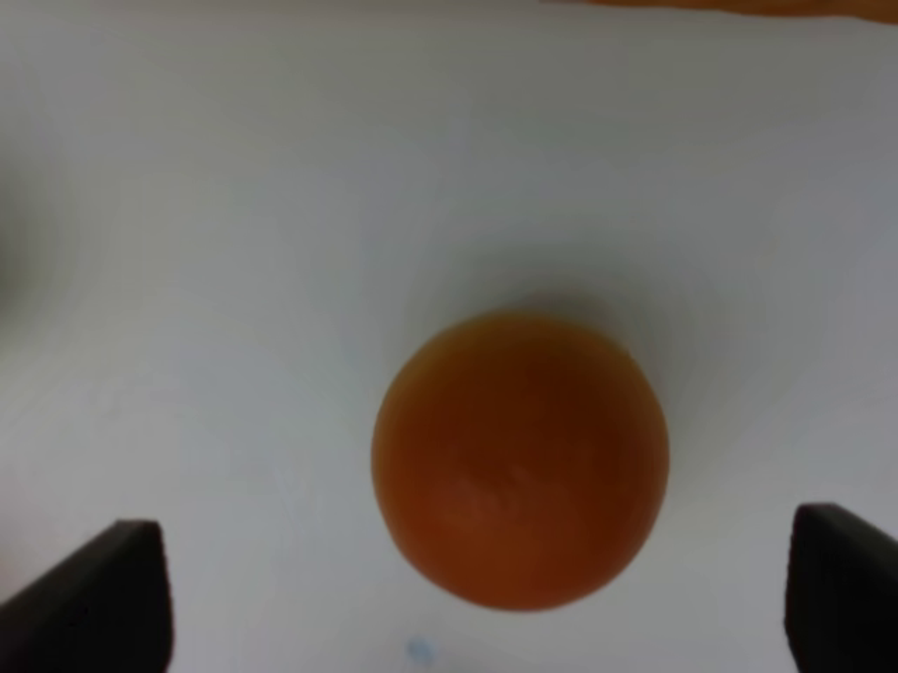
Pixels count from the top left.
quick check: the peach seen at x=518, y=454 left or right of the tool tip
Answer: Right
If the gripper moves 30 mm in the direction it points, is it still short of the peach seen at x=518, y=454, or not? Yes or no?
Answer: Yes
